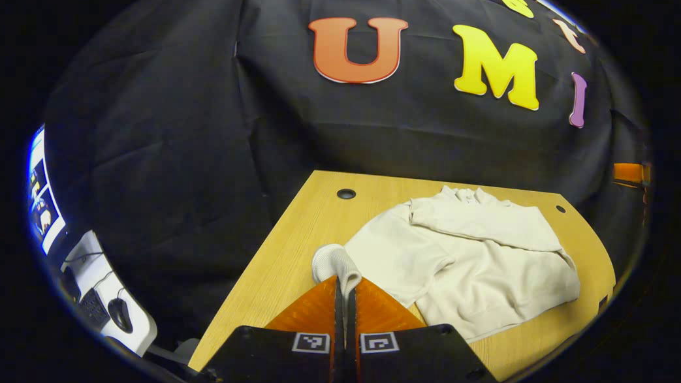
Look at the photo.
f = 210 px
Input: Tell me how far it is between the cream long-sleeved garment near (474, 258) and the wooden table near (285, 258). Spell it out.
Output: thirty-five centimetres
Input: Let me check the distance from the spot at pixel (433, 165) to the spot at pixel (322, 128). Spell it out.
Output: thirty-nine centimetres
Input: How far back from the lens is the cream long-sleeved garment near (474, 258)? Spell it out.
Output: thirty-one centimetres
